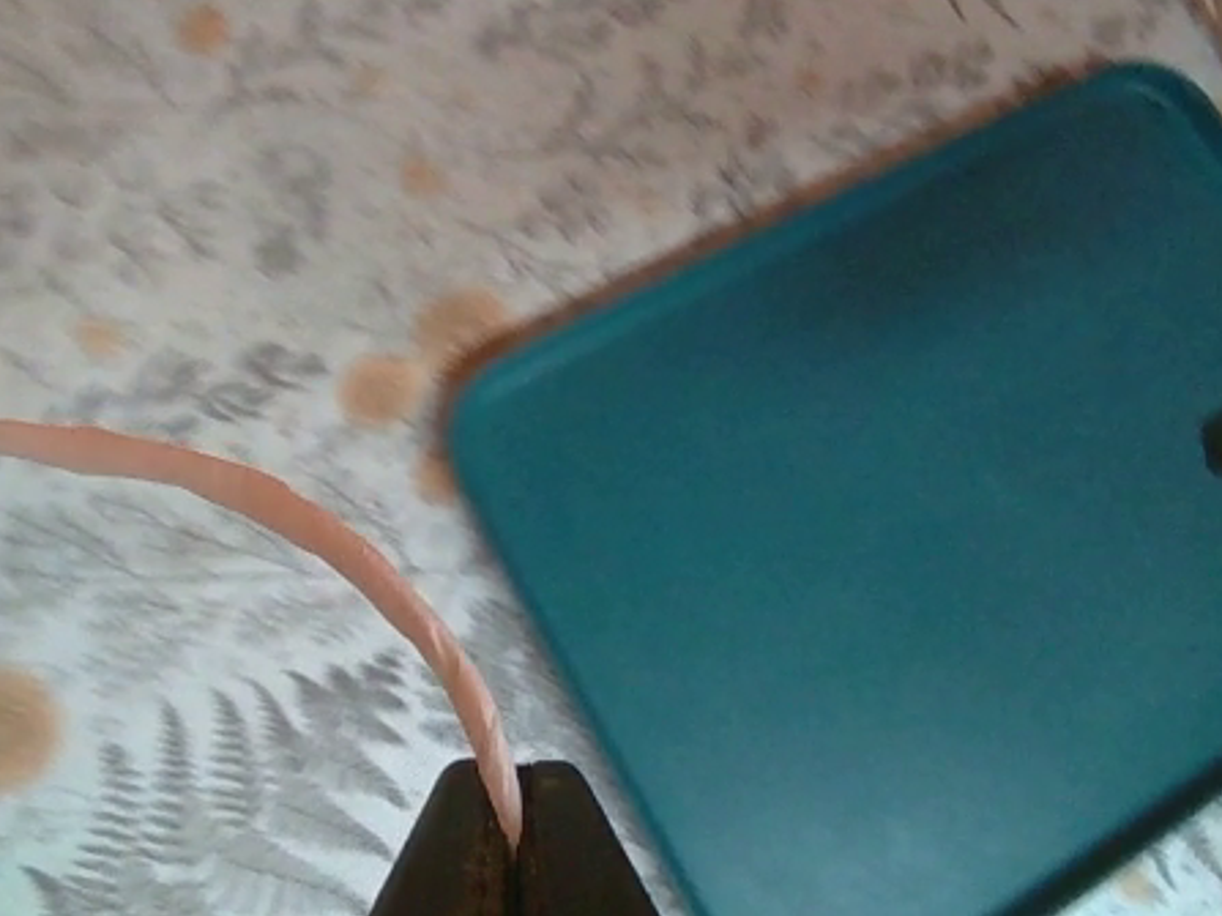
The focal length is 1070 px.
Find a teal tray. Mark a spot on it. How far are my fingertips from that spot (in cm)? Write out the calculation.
Where the fingertips would meet: pixel (507, 810), depth ≈ 9.6 cm
Teal tray: pixel (908, 611), depth ≈ 40.1 cm
Ahead = object depth - fingertip depth = 40.1 - 9.6 = 30.5 cm
Right of the fingertips ≈ 15.7 cm
Down from the fingertips ≈ 3.0 cm
Straight-line distance = sqrt(ahead^2 + right^2 + down^2) = sqrt(30.5^2 + 15.7^2 + 3.0^2) = 34.4 cm
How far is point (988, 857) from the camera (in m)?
0.384
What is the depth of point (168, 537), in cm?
37.5
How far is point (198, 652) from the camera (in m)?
0.368
